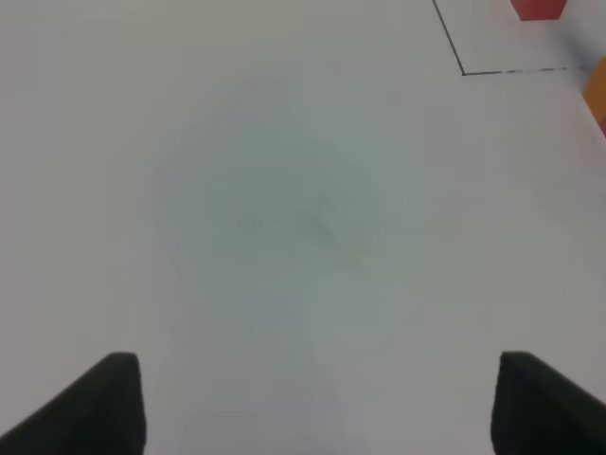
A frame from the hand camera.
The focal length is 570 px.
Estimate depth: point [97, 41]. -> It's 44.3 centimetres away.
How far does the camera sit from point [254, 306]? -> Point [254, 306] sits about 31.7 centimetres away.
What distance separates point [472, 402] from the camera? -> 29.0 centimetres.
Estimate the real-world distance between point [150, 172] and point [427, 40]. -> About 23.9 centimetres, straight-line.
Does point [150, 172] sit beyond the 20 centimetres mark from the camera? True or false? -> true
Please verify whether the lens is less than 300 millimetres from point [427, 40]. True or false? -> false
